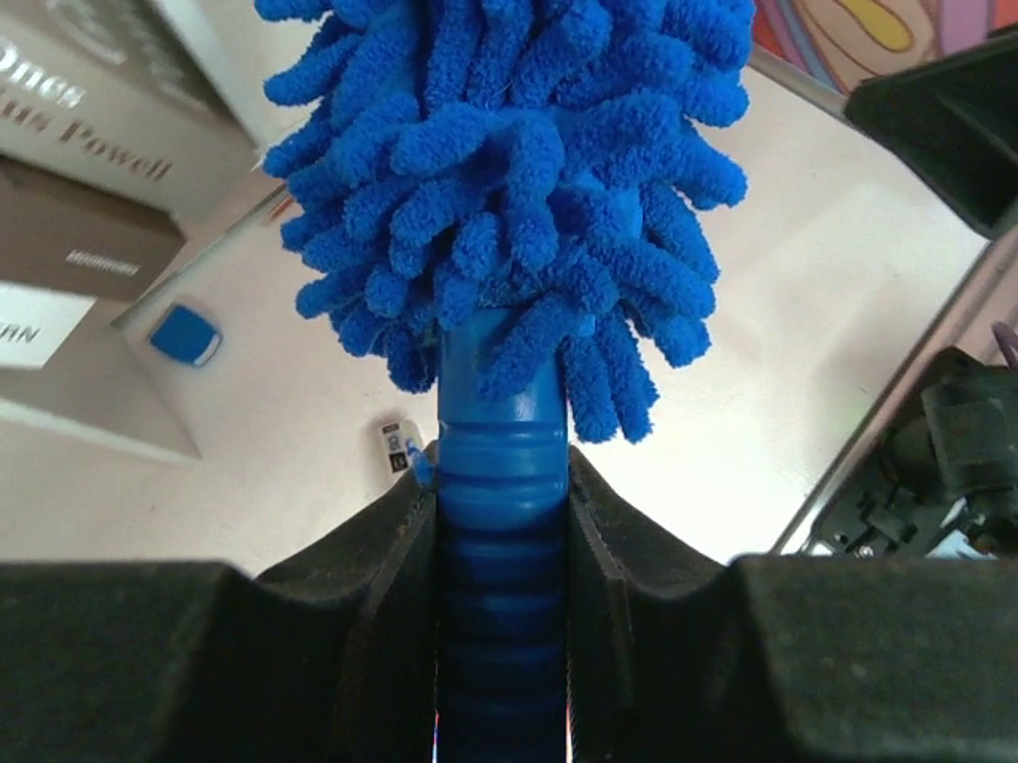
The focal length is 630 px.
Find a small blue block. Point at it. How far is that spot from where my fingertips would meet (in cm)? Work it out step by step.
Where the fingertips would meet: pixel (501, 455), depth ≈ 14.9 cm
Small blue block: pixel (185, 337), depth ≈ 52.2 cm
Ahead = object depth - fingertip depth = 52.2 - 14.9 = 37.3 cm
Right of the fingertips ≈ -27.1 cm
Down from the fingertips ≈ -5.4 cm
Straight-line distance = √(ahead² + right² + down²) = √(37.3² + (-27.1)² + (-5.4)²) = 46.4 cm
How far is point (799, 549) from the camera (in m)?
0.476
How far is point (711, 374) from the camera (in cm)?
51.7
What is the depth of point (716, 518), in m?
0.484
